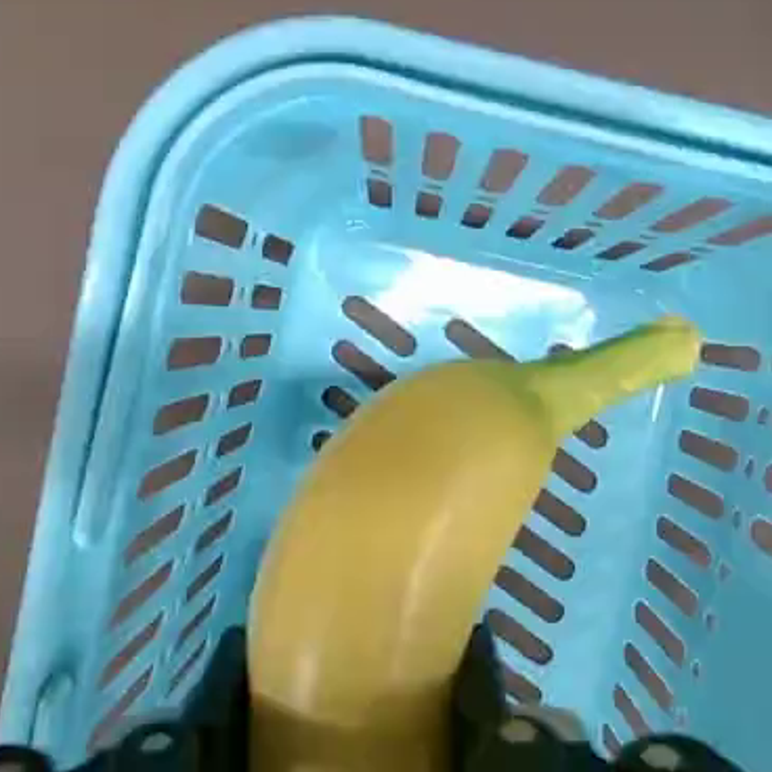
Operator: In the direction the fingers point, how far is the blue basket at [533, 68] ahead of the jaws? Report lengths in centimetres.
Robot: 2.2 cm in the pointing direction.
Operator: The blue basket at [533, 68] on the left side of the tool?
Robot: Nope
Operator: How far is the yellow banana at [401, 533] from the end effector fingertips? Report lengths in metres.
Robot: The fingertips are 0.037 m from the yellow banana at [401, 533].
